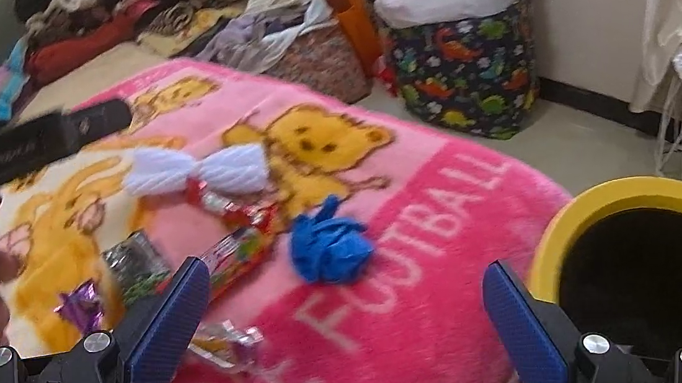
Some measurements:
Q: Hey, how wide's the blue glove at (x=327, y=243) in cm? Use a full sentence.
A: The real-world width of the blue glove at (x=327, y=243) is close to 6.3 cm.
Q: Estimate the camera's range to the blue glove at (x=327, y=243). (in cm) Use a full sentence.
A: As far as I can tell, the blue glove at (x=327, y=243) is 26.5 cm from the camera.
